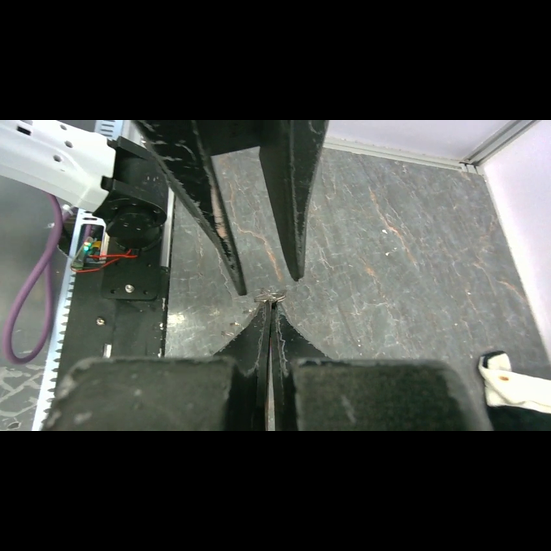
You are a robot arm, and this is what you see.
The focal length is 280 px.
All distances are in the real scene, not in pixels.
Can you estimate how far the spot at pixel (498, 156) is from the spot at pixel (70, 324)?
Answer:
about 93.3 cm
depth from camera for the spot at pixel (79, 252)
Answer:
about 37.0 cm
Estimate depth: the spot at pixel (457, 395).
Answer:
about 3.1 cm
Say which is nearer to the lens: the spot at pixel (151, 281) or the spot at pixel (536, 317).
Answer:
the spot at pixel (151, 281)
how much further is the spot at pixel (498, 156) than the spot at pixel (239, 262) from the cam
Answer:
about 54.2 cm
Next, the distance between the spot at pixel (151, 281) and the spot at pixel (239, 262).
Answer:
about 29.2 cm
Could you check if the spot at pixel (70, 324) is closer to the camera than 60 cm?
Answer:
yes
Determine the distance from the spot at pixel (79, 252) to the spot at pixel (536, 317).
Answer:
about 82.4 cm
